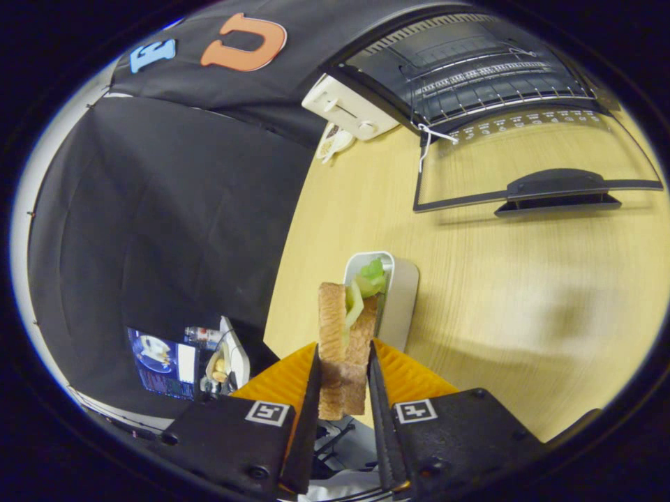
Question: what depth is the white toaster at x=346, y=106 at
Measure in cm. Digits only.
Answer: 27.6

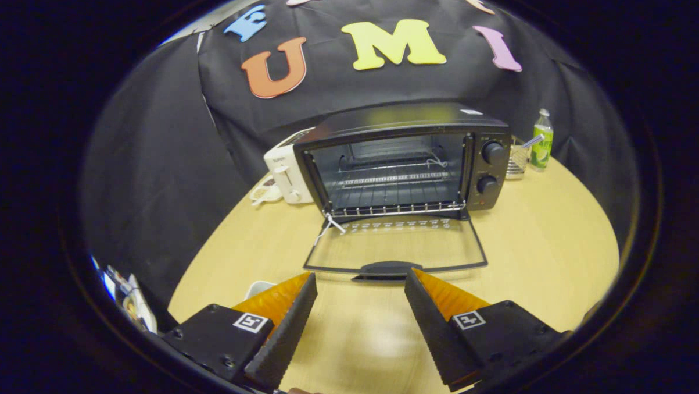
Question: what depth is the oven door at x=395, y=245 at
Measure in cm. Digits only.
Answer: 29.2

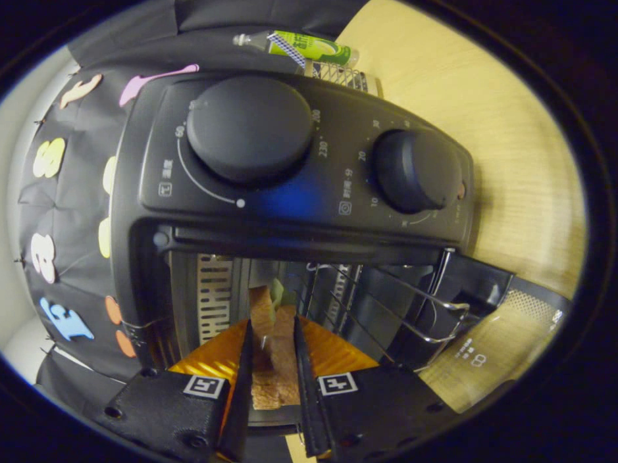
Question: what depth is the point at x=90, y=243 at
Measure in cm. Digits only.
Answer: 44.5

